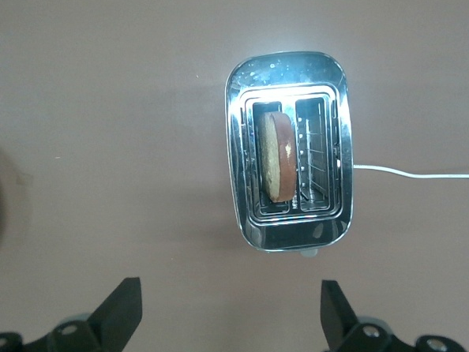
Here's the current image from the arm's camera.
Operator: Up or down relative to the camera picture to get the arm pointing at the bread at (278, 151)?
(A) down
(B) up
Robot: (B) up
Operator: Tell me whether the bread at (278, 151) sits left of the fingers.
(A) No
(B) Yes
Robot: (A) No
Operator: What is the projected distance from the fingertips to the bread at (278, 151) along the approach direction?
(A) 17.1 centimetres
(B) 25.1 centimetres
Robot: (A) 17.1 centimetres
